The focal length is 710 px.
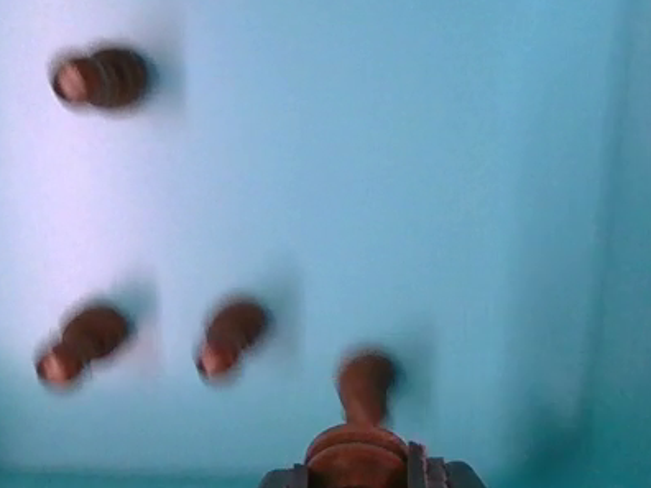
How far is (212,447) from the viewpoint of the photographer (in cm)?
19.0

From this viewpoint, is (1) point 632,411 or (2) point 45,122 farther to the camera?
(2) point 45,122

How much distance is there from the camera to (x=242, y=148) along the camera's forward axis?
171 millimetres

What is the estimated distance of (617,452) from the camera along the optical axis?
0.158m

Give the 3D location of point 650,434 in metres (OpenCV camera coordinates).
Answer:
(0.065, 0.038, 0.136)

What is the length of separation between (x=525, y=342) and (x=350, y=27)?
8.9 cm

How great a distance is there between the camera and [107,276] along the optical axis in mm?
181

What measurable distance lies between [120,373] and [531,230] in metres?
0.112

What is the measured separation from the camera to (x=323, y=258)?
6.95 inches

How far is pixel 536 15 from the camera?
6.28 inches

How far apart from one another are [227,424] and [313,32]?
0.103 metres

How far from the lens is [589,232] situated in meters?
0.171

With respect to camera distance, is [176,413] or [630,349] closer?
[630,349]

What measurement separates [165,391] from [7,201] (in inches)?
2.45

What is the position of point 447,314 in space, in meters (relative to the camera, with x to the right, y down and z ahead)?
(0.031, 0.018, 0.178)

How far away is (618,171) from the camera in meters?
0.162

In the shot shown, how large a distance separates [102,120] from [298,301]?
6.4 cm

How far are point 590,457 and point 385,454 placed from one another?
0.362 ft

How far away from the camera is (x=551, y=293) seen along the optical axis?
17.5 cm

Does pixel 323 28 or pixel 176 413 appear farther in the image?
pixel 176 413

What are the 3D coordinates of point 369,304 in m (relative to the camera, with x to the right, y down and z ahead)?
(0.011, 0.015, 0.179)
